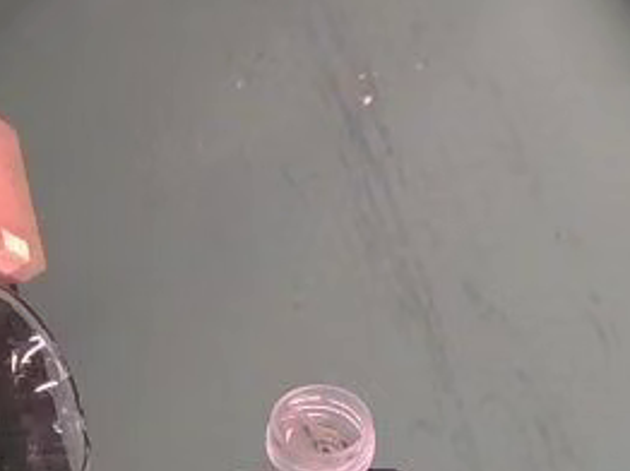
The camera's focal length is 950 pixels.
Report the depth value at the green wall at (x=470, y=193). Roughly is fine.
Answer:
83 centimeters
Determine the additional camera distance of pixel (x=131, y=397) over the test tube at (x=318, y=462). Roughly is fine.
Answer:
72 centimeters
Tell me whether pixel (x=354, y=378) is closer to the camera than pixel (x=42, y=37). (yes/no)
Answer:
yes
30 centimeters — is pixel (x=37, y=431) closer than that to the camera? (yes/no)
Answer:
yes
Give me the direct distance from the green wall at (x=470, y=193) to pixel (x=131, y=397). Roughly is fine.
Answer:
36 centimeters
